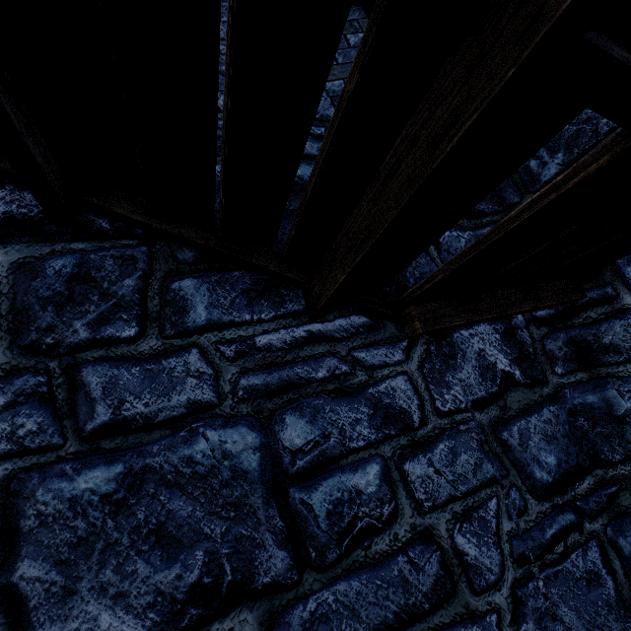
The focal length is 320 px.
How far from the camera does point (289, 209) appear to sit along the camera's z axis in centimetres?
224

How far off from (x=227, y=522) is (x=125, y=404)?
2.41ft

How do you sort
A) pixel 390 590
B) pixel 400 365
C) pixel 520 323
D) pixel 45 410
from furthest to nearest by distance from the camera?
pixel 520 323, pixel 400 365, pixel 390 590, pixel 45 410

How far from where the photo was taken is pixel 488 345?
7.70ft

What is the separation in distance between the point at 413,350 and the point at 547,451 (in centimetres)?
116

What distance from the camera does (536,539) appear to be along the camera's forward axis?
191cm

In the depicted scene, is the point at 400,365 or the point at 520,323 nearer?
the point at 400,365

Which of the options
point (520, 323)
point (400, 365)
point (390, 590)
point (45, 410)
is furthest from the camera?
point (520, 323)

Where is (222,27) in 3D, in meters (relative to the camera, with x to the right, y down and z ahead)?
(-0.81, -2.50, 2.73)

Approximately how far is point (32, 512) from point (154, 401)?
1.93 feet

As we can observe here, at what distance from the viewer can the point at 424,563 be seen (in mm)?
1669

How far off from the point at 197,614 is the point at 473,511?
152cm

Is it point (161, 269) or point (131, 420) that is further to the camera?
point (161, 269)

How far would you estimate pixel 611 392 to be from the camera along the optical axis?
2312 mm

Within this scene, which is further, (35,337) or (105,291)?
(105,291)

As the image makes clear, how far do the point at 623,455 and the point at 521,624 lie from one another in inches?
54.2

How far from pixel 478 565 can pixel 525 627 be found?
379 millimetres

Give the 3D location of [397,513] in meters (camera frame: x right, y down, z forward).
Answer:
(0.45, 1.08, 1.72)

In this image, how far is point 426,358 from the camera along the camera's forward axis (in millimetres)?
2139

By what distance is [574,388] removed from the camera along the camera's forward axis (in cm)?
238

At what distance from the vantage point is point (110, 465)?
55.9 inches

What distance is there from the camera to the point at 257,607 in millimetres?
1396

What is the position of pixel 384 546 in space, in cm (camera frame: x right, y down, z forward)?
(36, 120, 164)
